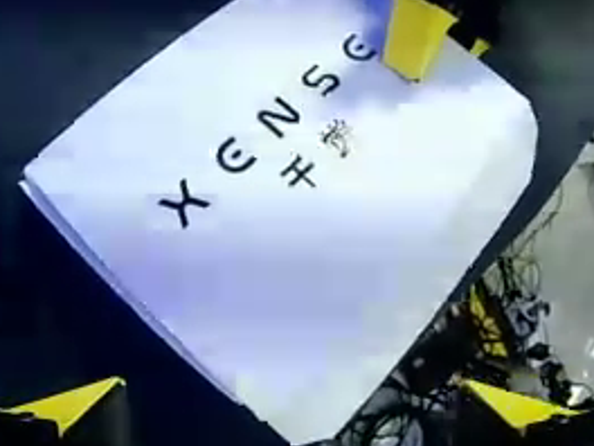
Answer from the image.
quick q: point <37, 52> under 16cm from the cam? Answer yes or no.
No.
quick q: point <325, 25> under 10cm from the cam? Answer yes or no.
No.
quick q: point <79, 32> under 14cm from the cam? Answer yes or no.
No.
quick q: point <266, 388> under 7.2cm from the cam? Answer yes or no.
No.
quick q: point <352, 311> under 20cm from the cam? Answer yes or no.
Yes.
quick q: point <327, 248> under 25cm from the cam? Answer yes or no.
Yes.
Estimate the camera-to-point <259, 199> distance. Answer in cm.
18.0cm.
